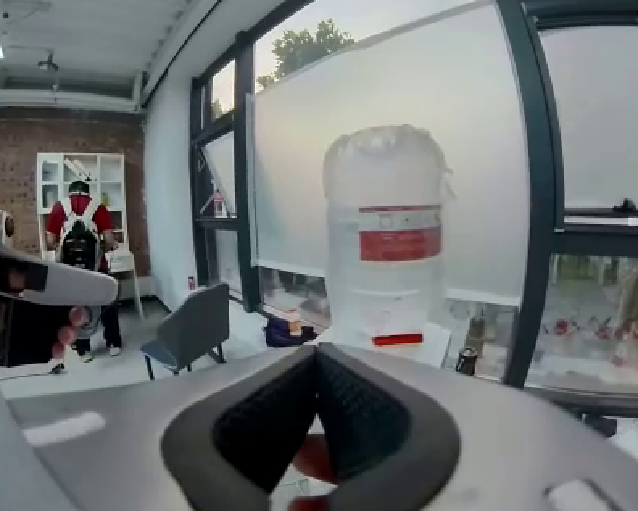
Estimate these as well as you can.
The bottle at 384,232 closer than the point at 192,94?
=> Yes
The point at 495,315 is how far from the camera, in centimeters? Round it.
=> 87 centimeters
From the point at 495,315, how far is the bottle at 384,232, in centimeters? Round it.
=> 82 centimeters
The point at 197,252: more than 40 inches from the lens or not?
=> Yes
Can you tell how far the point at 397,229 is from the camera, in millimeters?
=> 410 millimeters
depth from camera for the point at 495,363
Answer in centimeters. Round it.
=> 89 centimeters
